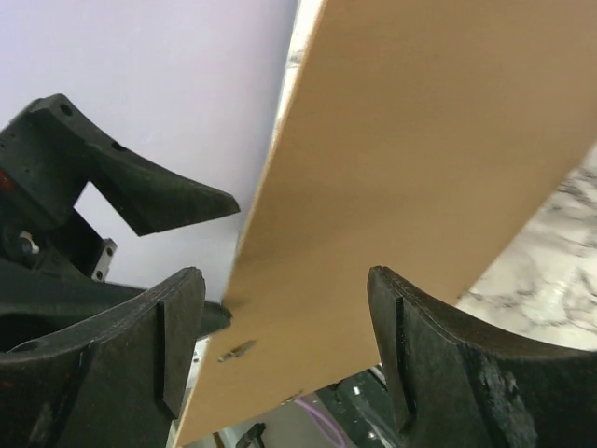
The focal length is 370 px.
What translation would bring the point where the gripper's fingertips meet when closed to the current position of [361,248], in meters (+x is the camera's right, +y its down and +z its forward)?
(0.040, -0.007, 0.056)

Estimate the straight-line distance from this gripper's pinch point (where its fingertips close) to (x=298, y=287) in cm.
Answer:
5.5

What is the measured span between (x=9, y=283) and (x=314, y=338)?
18.5 centimetres

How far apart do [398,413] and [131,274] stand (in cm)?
71.8

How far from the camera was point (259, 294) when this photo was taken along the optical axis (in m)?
0.189

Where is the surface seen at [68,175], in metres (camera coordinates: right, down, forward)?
(-0.135, -0.030, 0.211)

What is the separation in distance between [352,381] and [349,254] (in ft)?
1.383

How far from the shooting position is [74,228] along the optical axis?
8.71 inches

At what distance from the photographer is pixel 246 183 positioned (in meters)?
0.772

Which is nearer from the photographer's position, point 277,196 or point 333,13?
point 333,13

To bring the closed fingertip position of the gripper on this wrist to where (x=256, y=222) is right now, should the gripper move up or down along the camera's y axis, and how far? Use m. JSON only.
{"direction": "up", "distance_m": 0.021}

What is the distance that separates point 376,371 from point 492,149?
40.0 centimetres

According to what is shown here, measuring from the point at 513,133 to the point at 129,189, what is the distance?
9.15 inches

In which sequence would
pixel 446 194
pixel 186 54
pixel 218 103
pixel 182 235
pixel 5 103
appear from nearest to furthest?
pixel 446 194 < pixel 5 103 < pixel 186 54 < pixel 218 103 < pixel 182 235

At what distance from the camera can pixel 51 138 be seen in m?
0.203

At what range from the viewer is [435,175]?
0.191 meters

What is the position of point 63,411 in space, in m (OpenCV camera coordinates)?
(-0.041, 0.032, 0.063)

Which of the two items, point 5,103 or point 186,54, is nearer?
point 5,103

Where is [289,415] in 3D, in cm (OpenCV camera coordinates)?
(-2.2, 37.0, 71.0)

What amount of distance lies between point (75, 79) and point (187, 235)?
13.42 inches

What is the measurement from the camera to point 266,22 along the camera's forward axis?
25.14 inches

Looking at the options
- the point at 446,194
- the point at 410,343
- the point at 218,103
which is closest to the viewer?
the point at 410,343

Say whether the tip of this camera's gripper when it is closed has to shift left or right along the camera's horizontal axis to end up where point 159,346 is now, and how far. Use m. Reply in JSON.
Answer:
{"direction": "left", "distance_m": 0.034}

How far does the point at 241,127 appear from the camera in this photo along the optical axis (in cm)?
70.5

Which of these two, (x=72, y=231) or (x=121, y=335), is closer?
(x=121, y=335)

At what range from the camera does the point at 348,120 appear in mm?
133

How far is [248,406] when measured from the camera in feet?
0.948
